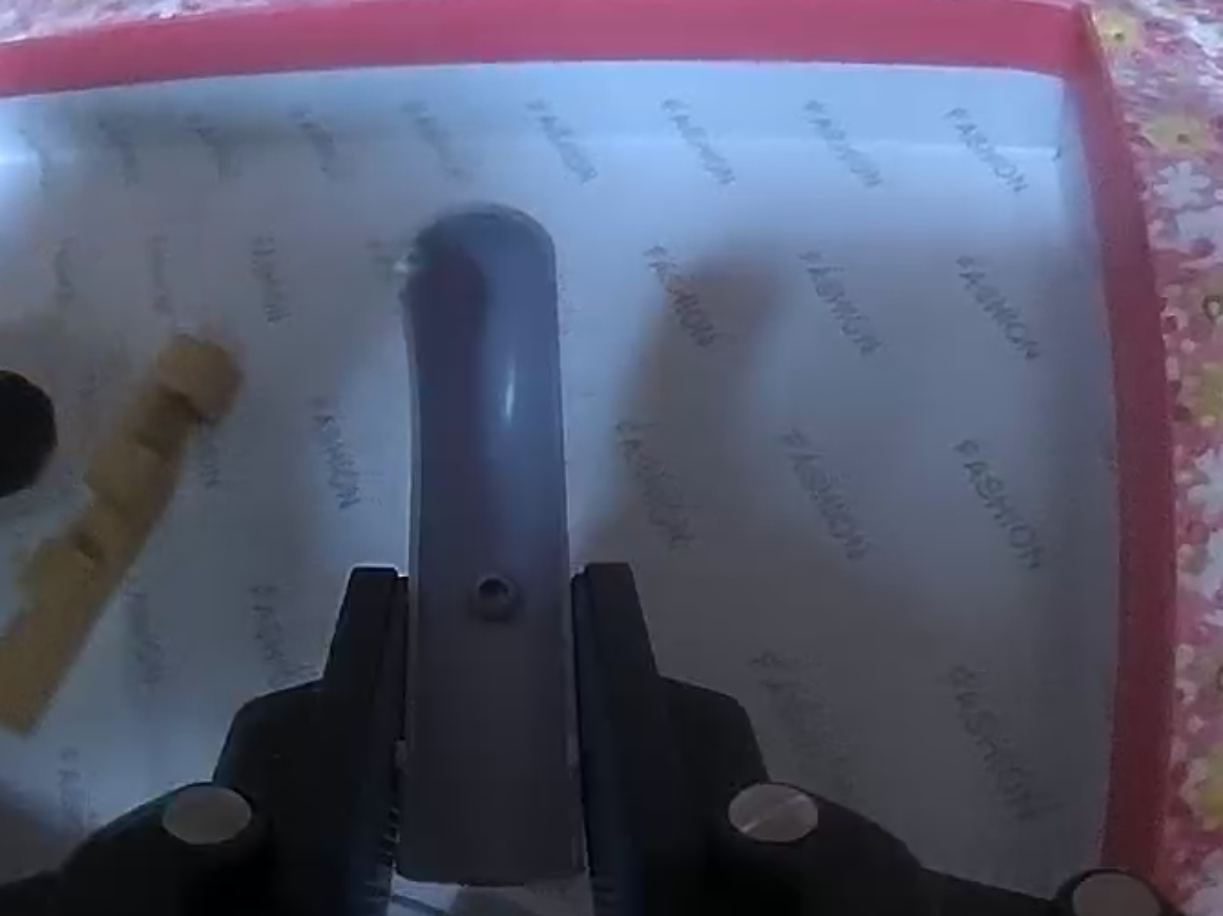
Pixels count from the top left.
Q1. Find the distance between the grey-blue curved handle at <491, 721> and the camera. Measure in cm. A rough figure will do. Write numbers in words.
A1. Eleven centimetres

Q2. teleop here, will the grey-blue curved handle at <491, 721> fit between the pads at 3 centimetres open? (Y/N)
A2. Y

